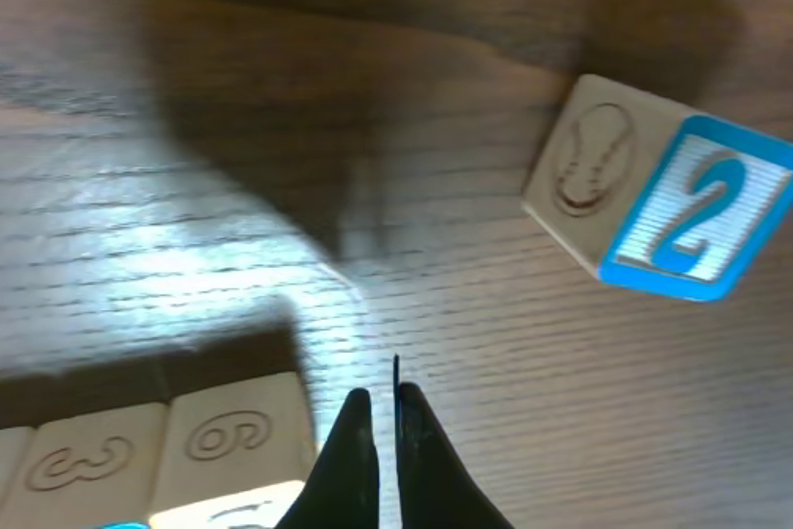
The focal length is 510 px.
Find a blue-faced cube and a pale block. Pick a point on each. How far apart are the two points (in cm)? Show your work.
Blue-faced cube: pixel (663, 191), depth ≈ 8.0 cm
Pale block: pixel (82, 488), depth ≈ 9.9 cm
Offset across the image ≈ 11.7 cm
Depth offset = 9.9 - 8.0 = 1.9 cm
Distance = √(offset across the image² + depth offset²) = √(11.7² + 1.9²) = 11.9 cm
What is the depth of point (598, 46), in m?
0.097
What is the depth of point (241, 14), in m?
0.084
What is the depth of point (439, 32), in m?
0.091
